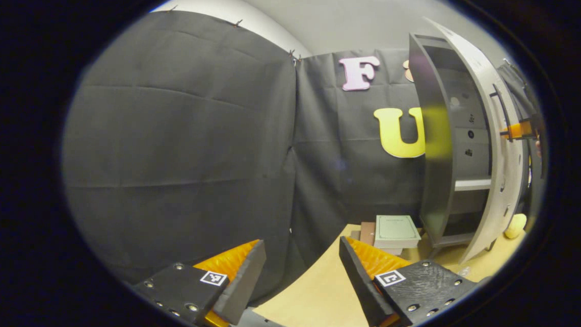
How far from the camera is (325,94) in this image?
101.1 centimetres

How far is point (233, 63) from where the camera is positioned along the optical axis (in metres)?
0.70

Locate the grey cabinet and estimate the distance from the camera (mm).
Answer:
(436, 178), 412 mm

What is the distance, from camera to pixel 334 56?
1.00 metres

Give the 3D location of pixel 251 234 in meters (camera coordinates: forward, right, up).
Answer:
(0.763, -0.212, -0.420)

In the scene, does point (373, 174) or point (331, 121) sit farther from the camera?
point (331, 121)

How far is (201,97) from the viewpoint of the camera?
0.58 meters

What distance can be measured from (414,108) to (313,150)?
2.332ft

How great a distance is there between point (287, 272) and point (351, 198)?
0.79 metres

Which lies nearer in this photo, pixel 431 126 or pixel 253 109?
pixel 431 126

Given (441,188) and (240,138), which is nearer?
(441,188)

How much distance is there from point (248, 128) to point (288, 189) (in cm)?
50.1

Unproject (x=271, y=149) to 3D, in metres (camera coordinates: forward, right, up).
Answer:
(0.931, -0.111, 0.089)

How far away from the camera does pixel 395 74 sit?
76.2 centimetres

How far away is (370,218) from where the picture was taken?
0.85 metres

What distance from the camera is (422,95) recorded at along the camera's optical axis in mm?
479

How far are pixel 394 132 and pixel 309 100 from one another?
61.5 centimetres

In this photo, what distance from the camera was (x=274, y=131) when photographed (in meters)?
0.96
